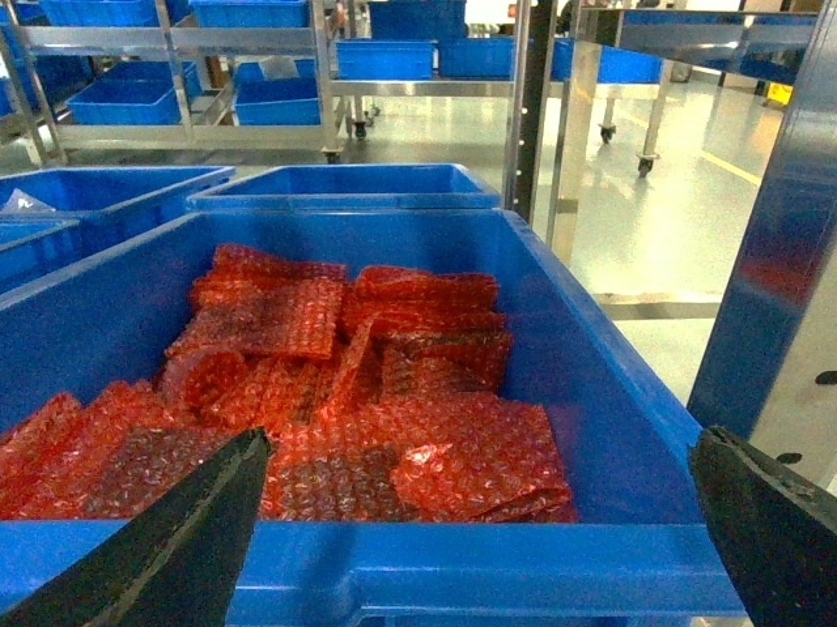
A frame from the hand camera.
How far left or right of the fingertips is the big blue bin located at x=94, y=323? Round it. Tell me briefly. 10 inches to the left, approximately.
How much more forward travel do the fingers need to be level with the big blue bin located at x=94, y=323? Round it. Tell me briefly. It's 9 inches.
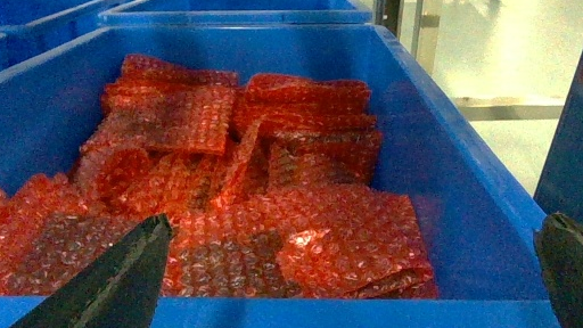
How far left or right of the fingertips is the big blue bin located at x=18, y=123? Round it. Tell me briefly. 10 inches to the left, approximately.
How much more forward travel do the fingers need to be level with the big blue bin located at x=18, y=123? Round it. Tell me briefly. It's 9 inches.
